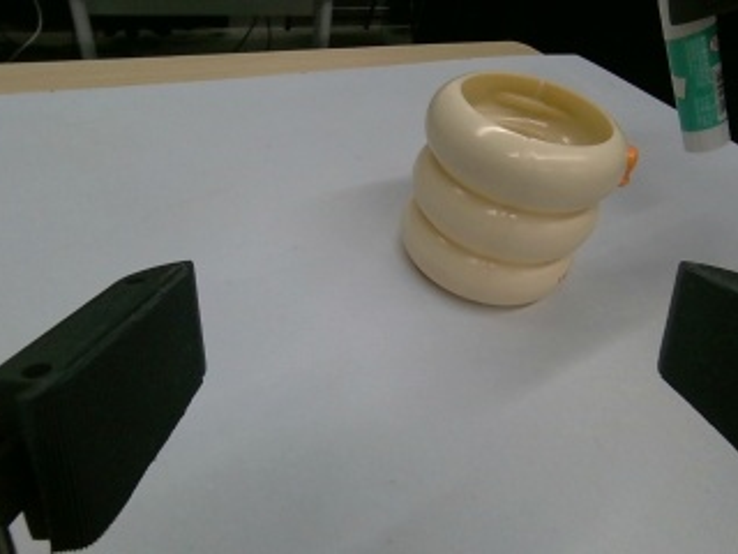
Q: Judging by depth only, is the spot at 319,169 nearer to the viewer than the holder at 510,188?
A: No.
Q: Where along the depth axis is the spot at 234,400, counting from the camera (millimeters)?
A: Roughly 219mm.
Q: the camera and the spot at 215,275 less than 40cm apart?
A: Yes.
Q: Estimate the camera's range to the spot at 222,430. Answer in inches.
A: Roughly 8.2in.
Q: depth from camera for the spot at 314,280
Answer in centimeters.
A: Roughly 27.7cm.
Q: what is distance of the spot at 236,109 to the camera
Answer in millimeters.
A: Roughly 397mm.
